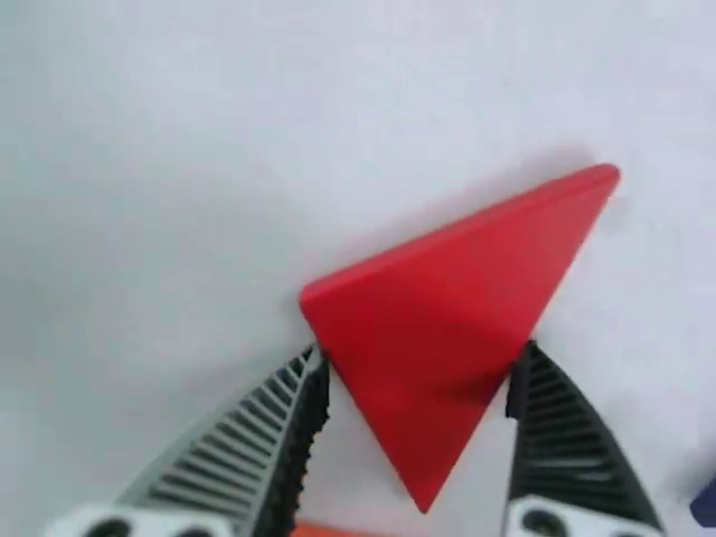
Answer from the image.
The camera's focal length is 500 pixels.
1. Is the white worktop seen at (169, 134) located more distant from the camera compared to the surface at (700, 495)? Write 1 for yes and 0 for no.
0
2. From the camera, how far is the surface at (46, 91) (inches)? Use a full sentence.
Looking through the camera, the surface at (46, 91) is about 3.7 inches away.
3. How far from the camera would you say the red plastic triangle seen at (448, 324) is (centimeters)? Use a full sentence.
In camera coordinates, the red plastic triangle seen at (448, 324) has a depth of 11.2 centimeters.
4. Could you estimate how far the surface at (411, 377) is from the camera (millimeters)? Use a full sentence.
Seen from the camera, the surface at (411, 377) lies at a depth of 118 millimeters.
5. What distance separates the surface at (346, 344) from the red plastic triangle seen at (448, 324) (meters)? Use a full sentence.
distance from the surface at (346, 344) to the red plastic triangle seen at (448, 324) is roughly 0.023 meters
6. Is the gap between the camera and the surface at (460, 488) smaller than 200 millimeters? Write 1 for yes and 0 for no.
1
